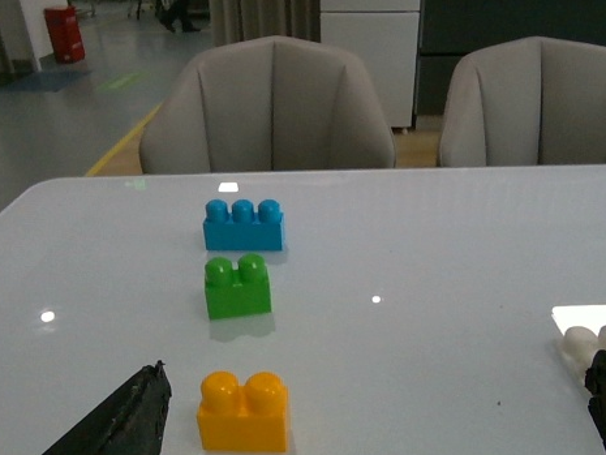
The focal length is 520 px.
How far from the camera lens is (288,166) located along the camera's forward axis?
1075 mm

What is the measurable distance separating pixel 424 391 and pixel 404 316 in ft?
0.344

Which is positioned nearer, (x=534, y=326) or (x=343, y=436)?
(x=343, y=436)

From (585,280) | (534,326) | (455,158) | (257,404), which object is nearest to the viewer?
(257,404)

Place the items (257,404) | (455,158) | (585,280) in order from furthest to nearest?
(455,158) → (585,280) → (257,404)

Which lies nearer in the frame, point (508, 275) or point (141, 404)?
point (141, 404)

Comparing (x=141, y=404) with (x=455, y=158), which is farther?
(x=455, y=158)

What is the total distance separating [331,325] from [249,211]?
0.181 metres

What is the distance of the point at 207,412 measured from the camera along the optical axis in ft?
1.195

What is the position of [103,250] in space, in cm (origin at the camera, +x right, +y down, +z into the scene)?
(-25.2, 3.0, 66.3)

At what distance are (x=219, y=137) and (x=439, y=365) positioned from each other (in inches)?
28.93

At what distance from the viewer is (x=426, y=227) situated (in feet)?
2.288

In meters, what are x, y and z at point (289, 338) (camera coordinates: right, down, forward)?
(-0.012, 0.107, 0.498)

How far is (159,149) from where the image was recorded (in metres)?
0.980

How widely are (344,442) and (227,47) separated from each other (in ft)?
2.836

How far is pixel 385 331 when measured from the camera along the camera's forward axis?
50.3cm

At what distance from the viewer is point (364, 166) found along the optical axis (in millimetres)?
978

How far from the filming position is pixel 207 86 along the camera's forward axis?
3.411 feet

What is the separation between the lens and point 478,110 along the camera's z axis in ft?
3.332

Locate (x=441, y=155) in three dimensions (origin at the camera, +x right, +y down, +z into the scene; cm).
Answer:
(26.0, -13.4, 97.9)

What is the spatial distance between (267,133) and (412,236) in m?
0.498

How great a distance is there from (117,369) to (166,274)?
160mm

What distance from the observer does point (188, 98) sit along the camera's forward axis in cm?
101.7
